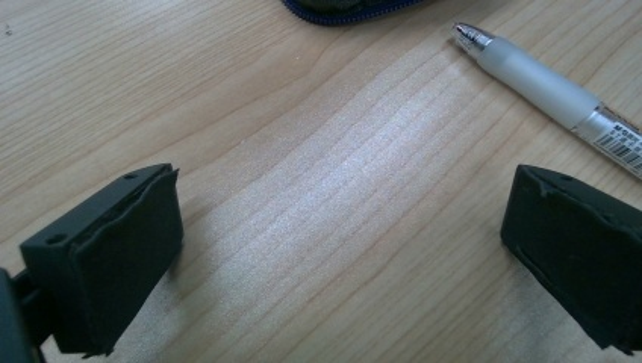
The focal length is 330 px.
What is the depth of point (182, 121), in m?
0.112
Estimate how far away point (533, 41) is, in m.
0.127
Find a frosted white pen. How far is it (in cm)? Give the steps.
Pixel: (567, 102)
Endpoints: (542, 109), (564, 77)
Size in the image = √((564 − 542)² + (109 − 77)²) = 39 px
Actual size ≈ 1.2 cm
Depth = focal length × actual size ÷ size in the image = 330 × 1.2 ÷ 39 = 10.2 cm
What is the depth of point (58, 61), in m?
0.121
